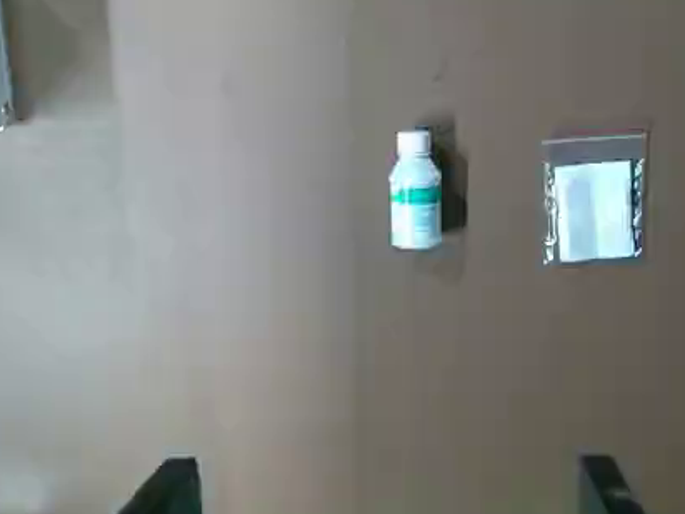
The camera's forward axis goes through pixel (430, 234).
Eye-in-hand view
Question: Estimate where the disinfectant bottle is relative to the camera in 3D, returning x, y, z in mm with axes x forward, y left, z up.
Answer: [549, 12, 48]

Question: Quick one: the lid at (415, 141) relative to the gripper fingertips, in mm, axes x forward, y left, z up?
Answer: [398, 4, 135]

